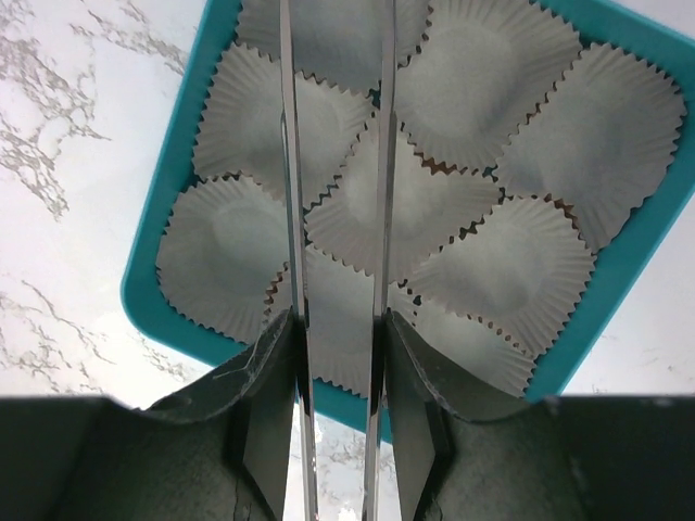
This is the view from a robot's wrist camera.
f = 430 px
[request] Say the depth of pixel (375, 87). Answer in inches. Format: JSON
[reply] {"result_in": 7.2}
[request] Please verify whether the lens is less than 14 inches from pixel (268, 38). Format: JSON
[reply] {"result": true}
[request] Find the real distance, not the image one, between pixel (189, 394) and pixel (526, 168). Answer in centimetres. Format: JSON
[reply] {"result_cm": 15.9}
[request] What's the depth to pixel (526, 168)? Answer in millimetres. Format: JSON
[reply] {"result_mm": 179}
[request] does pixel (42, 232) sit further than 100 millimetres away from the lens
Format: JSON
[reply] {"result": true}
